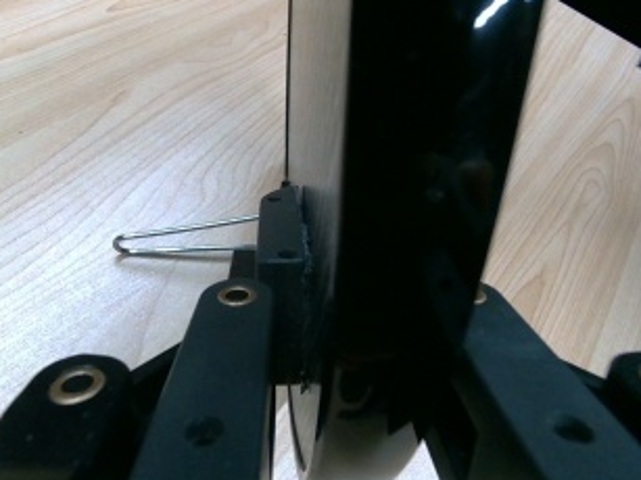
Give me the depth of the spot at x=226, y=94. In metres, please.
about 0.260 metres
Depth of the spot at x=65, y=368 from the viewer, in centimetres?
about 6.2 centimetres
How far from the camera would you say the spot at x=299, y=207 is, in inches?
about 4.4 inches
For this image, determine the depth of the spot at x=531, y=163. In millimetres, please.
about 303 millimetres
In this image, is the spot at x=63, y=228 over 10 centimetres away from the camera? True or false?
true
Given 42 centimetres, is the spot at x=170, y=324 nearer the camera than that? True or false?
true
